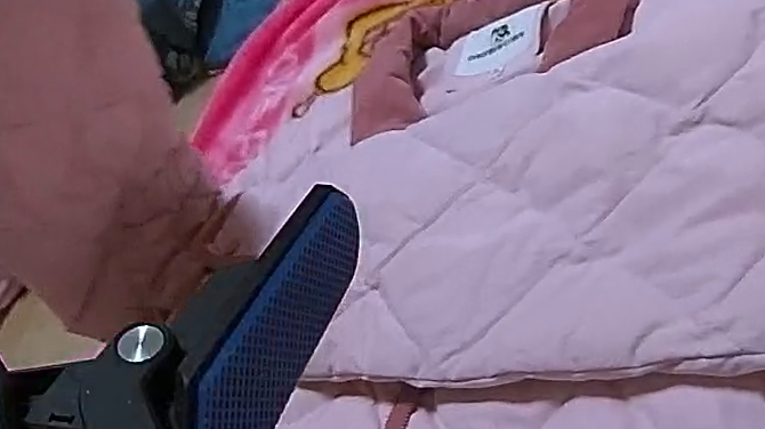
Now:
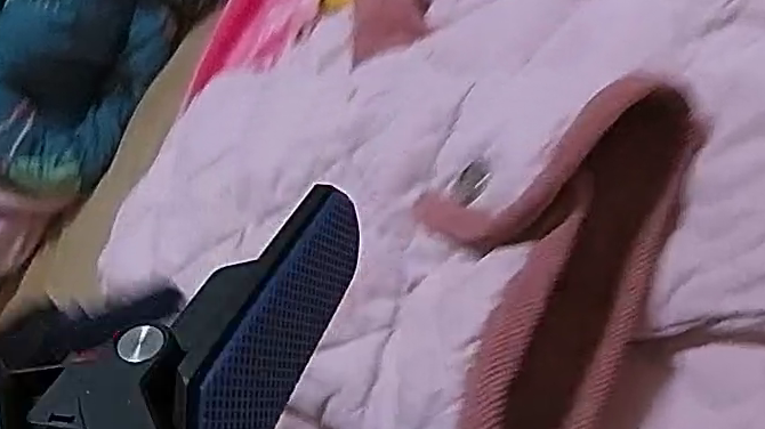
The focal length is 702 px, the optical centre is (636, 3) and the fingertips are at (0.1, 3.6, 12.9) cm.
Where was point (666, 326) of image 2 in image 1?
[635, 367]
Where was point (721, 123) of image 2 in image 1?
[688, 206]
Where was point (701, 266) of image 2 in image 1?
[667, 319]
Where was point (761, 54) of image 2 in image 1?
[725, 150]
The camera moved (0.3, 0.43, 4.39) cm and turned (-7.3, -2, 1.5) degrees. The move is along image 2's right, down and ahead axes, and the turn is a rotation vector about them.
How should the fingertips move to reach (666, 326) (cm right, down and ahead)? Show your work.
Same point in image 1: (635, 367)
Lens distortion: too large to triangulate
Estimated depth ~ 19.6 cm
Right of the camera ~ 0.9 cm
Down from the camera ~ 9.8 cm
From the fingertips = (right, down, depth) - fingertips = (0.9, 9.8, 19.6) - (0.1, 3.6, 12.9) = (0.8, 6.2, 6.7) cm
Would the fingertips close on that exact spot? no
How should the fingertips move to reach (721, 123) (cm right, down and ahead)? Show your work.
Same point in image 1: (688, 206)
Lens distortion: too large to triangulate
Estimated depth ~ 22.9 cm
Right of the camera = (x - centre x) * depth / focal length = (721 - 636) * 22.9 / 702 = 2.8 cm
Down from the camera = (y - centre y) * depth / focal length = (123 - 3) * 22.9 / 702 = 3.9 cm
From the fingertips = (right, down, depth) - fingertips = (2.8, 3.9, 22.9) - (0.1, 3.6, 12.9) = (2.7, 0.3, 10.0) cm
Would the fingertips close on that exact spot? no
